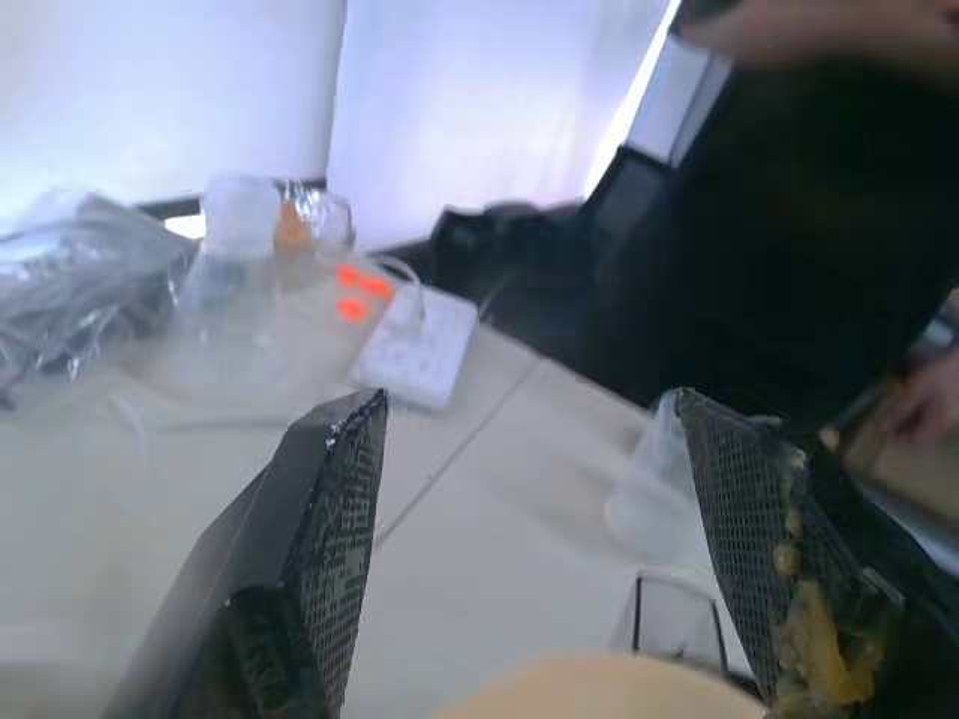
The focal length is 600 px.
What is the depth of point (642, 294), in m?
0.85
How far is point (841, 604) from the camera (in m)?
0.06
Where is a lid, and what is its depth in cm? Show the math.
Location: (241, 205)
Edges: (241, 176), (241, 258)
Span in pixels = 258 - 176 = 82 px
Physical span ≈ 6.0 cm
Distance from the camera = focal length * physical span / span in pixels = 600 * 6.0 / 82 = 43.9 cm
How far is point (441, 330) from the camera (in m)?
0.60
